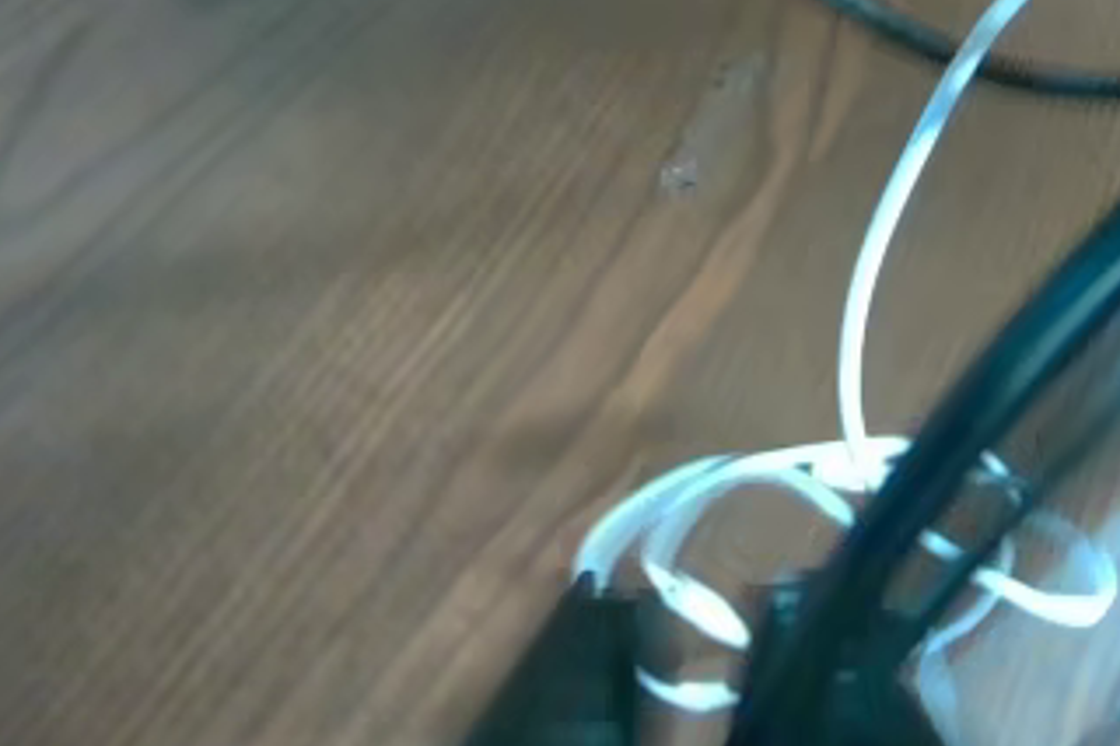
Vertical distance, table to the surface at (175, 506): 0.0 cm
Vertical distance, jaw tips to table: 26.3 cm
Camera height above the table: 36.0 cm
